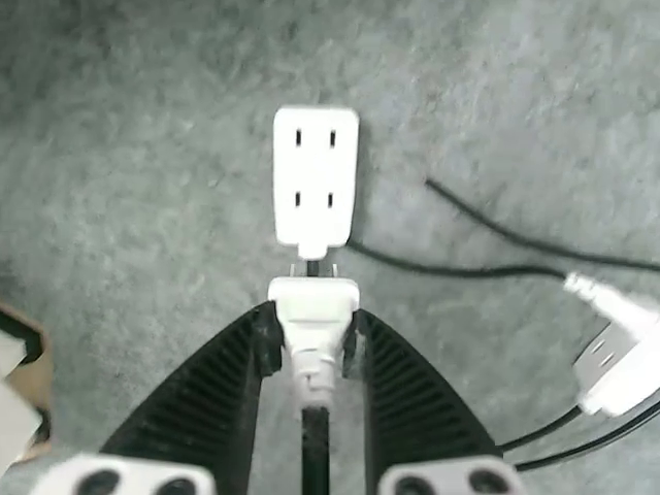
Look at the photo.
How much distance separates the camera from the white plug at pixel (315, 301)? 125 millimetres
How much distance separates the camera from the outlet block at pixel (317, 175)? 163 millimetres
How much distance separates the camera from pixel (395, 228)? 195 millimetres
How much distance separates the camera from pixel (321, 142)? 159 millimetres
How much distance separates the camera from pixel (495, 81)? 170 millimetres
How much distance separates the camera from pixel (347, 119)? 157 millimetres
